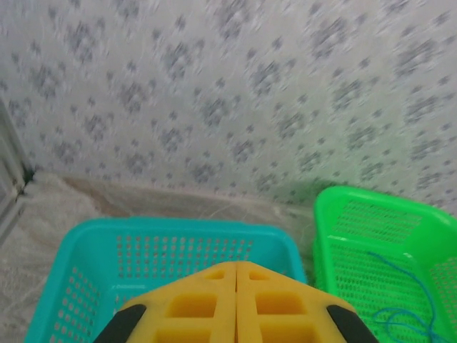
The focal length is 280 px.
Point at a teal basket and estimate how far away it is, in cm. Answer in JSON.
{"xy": [110, 261], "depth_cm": 33.7}
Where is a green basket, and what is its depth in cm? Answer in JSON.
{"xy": [359, 221], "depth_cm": 47.2}
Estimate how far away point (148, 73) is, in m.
0.36
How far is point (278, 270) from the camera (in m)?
0.35
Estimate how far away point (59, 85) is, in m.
0.38
